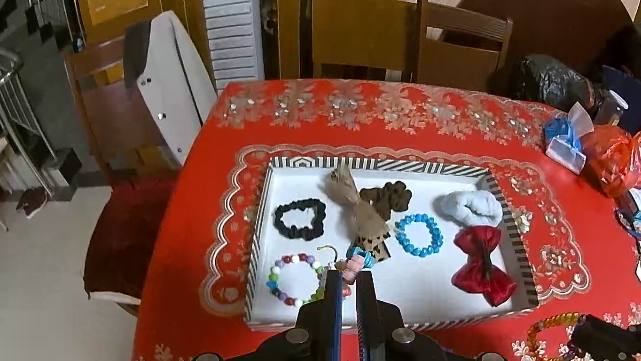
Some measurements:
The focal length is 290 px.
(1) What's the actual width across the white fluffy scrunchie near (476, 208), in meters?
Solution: ~0.046 meters
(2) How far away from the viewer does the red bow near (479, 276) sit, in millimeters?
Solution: ~324 millimeters
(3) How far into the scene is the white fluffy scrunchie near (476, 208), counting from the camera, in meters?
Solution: ~0.359 meters
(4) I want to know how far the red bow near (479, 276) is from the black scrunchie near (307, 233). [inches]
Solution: ~8.6 inches
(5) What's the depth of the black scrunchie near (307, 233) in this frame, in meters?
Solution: ~0.342 meters
